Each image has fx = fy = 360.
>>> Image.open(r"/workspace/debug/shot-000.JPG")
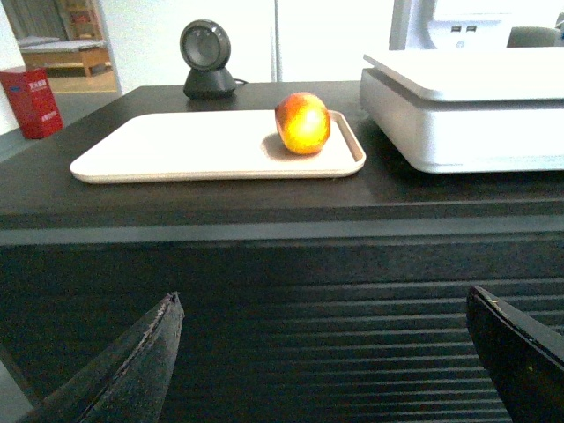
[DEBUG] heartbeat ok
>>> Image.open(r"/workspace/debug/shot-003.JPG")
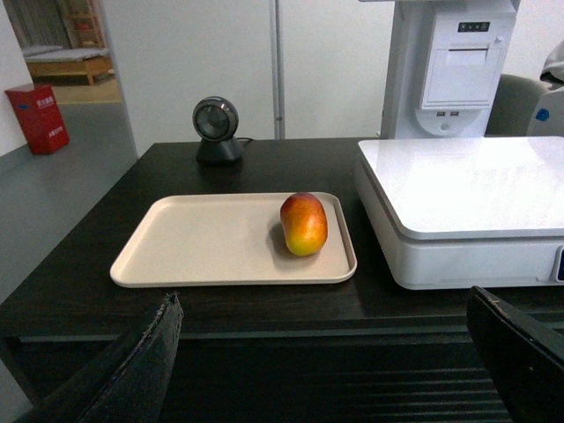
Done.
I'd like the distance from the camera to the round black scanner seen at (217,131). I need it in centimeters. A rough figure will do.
About 72 cm from the camera.
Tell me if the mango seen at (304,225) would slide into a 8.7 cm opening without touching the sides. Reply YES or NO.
YES
